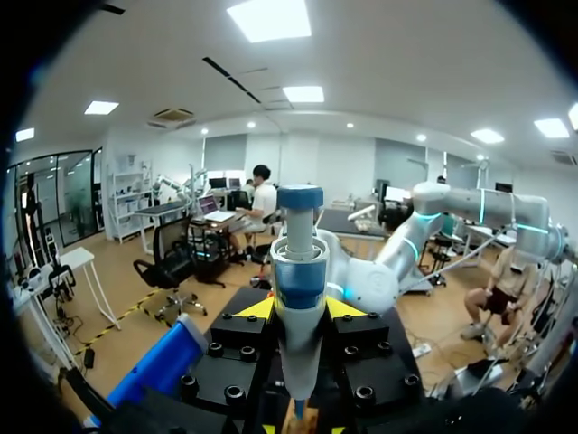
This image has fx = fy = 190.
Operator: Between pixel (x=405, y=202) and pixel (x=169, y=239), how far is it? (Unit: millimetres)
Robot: Around 5451 mm, point to point.
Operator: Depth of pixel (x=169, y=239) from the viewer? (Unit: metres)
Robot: Depth: 1.228 m.
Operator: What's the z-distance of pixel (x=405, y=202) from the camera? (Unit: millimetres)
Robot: It's 4823 mm away.
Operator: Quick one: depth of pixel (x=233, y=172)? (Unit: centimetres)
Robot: Around 561.9 cm.
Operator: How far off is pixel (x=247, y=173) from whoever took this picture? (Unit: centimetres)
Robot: The depth is 555.4 cm.
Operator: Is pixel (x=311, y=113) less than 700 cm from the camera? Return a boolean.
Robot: true
